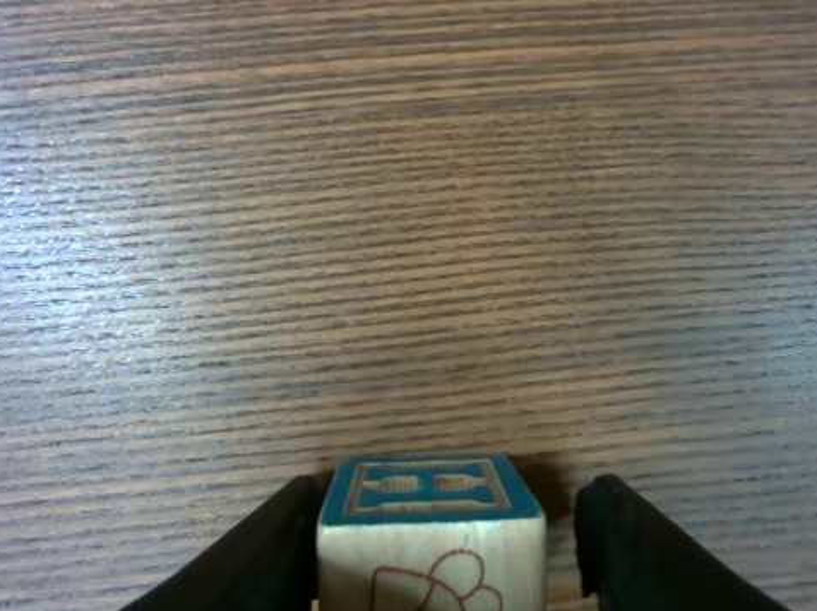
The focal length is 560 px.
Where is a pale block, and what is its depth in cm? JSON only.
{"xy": [430, 522], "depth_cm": 7.1}
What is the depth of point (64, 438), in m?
0.10
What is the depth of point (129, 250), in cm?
9.7
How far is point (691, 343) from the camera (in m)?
0.11
